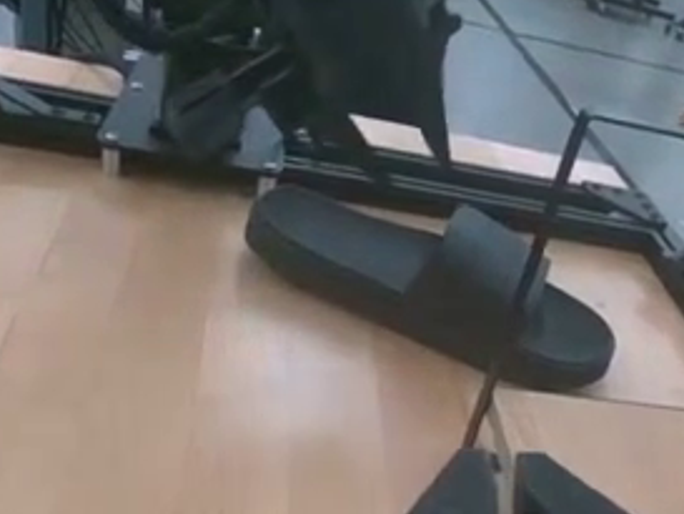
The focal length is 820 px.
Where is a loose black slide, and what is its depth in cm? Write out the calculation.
Pixel: (429, 287)
Edges: (264, 194), (615, 350)
Size in the image = √((615 − 264)² + (350 − 194)²) = 384 px
True size ≈ 23.8 cm
Depth = focal length × true size ÷ size in the image = 820 × 23.8 ÷ 384 = 50.8 cm
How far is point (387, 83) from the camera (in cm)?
38.4
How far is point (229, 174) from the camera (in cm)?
57.6
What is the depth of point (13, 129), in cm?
54.7
